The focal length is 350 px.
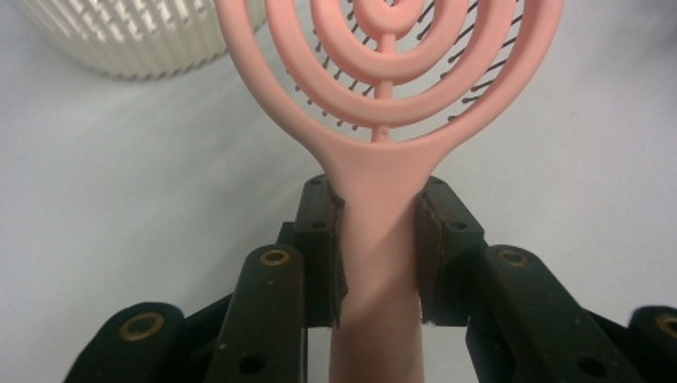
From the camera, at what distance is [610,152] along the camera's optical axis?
0.630ft

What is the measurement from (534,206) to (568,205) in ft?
0.06

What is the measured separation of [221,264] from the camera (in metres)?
0.16

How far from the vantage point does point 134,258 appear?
6.17 inches

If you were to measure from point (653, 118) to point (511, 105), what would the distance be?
0.280ft

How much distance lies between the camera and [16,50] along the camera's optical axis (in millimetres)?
196

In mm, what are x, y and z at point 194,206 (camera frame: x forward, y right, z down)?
(167, -69, 7)

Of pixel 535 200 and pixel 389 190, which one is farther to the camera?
pixel 535 200

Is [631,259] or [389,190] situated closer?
[389,190]

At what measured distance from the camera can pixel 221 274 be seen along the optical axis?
0.16 meters

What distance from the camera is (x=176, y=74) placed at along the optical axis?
196 millimetres

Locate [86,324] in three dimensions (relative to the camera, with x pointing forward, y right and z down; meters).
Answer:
(0.145, -0.105, 0.056)

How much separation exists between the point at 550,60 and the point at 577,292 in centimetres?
14.1

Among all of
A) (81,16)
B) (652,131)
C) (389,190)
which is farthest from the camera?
(652,131)

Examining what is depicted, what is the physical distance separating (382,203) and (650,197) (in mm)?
187

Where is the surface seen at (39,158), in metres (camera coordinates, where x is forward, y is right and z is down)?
(0.172, -0.148, -0.016)

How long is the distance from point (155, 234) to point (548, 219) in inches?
7.52

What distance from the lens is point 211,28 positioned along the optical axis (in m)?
0.18

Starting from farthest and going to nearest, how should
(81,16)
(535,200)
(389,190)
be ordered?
(535,200) → (81,16) → (389,190)

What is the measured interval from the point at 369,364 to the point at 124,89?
7.55 inches

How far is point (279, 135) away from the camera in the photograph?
0.18m

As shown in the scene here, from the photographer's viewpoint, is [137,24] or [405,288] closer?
[405,288]

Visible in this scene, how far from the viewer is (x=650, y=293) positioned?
0.16 m
